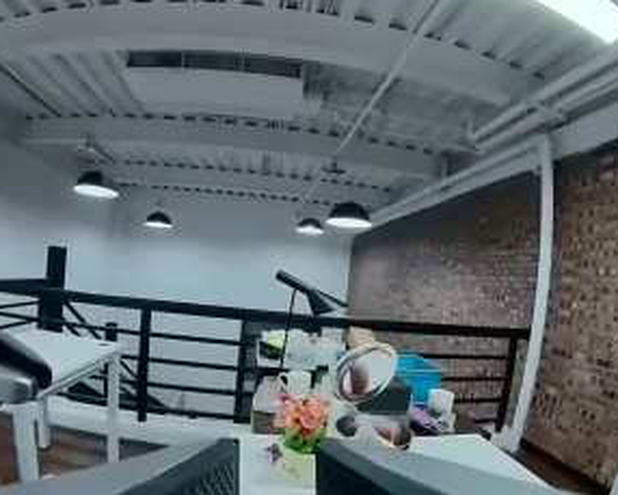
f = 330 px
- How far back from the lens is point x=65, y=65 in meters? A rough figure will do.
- 2.5m
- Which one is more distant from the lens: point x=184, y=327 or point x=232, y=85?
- Point x=184, y=327
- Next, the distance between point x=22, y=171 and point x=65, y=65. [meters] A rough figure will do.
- 2.1m
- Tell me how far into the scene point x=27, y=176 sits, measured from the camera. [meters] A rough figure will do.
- 3.7m
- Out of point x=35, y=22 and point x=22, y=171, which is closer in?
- Point x=35, y=22
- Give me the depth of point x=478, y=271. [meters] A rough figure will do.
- 3.3m
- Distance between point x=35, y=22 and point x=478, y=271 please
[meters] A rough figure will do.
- 4.6m
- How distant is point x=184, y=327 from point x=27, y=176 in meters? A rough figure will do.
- 3.4m
